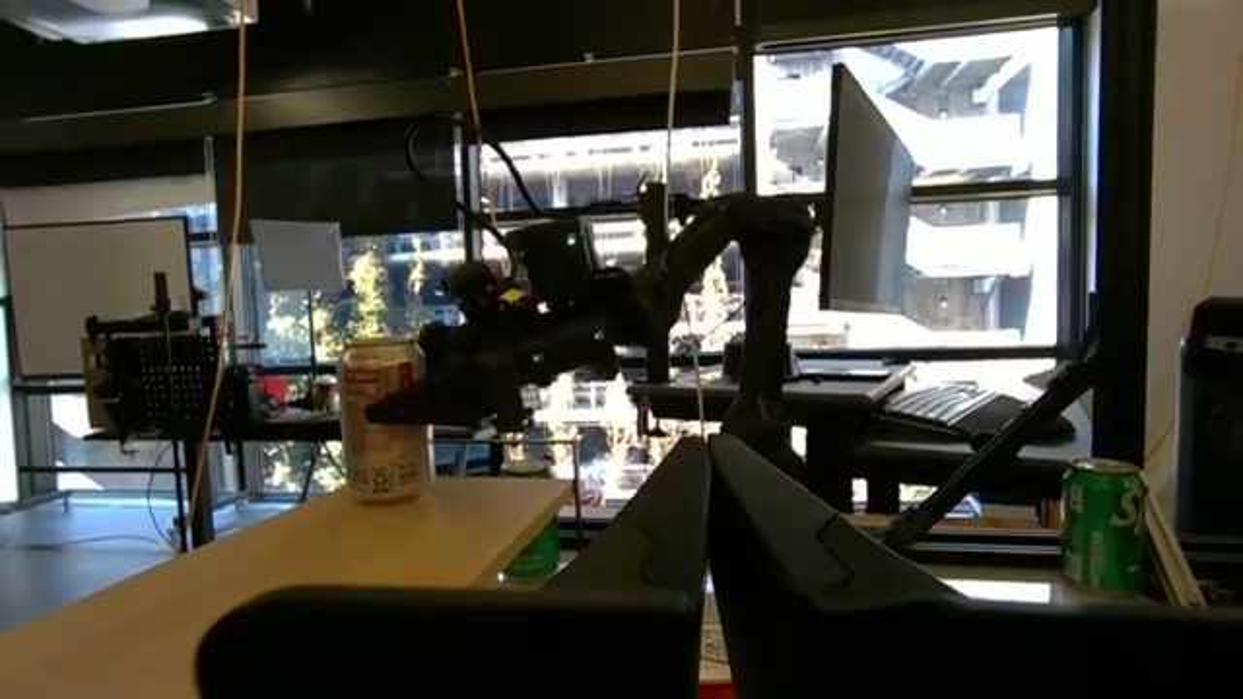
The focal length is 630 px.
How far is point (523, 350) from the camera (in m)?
0.45
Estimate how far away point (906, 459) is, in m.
0.96
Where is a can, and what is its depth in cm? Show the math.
Position in the image: (391, 465)
Endpoints: (377, 338), (392, 499)
Size in the image = sqrt((392 - 377)^2 + (499 - 338)^2) = 162 px
Physical size ≈ 12.4 cm
Distance = focal length * physical size / size in the image = 630 * 12.4 / 162 = 48.2 cm
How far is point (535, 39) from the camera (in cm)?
316.6
